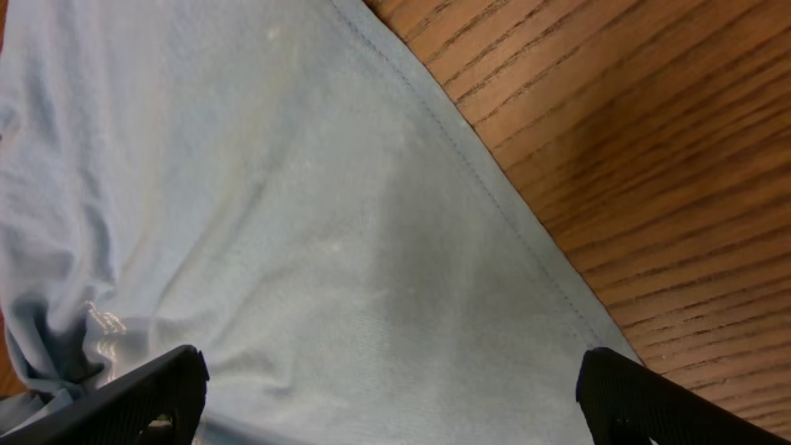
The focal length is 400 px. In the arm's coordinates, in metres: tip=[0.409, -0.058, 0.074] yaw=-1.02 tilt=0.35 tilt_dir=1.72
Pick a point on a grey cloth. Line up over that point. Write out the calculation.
Grey cloth: pixel (265, 211)
Where the gripper would land: (454, 250)
Error right in the image ≈ -0.095 m
Error up in the image ≈ 0.008 m
Image right, in the arm's axes = (cos(yaw), sin(yaw)) = (cos(-1.02), sin(-1.02)) = (0.523, -0.852)
Image up, in the arm's axes = (-sin(yaw), cos(yaw)) = (0.852, 0.523)
Move = error right × image right + error up × image up = -0.095 × (0.523, -0.852) + 0.008 × (0.852, 0.523) = (-0.043, 0.085) m
Goal = tip + move = (0.409, -0.058) + (-0.043, 0.085) = (0.366, 0.027) m
Length of the move = √((-0.043)² + 0.085²) = 0.095 m
Already lined up (within 0.02 m)? 0.095 ≥ 0.02, so no
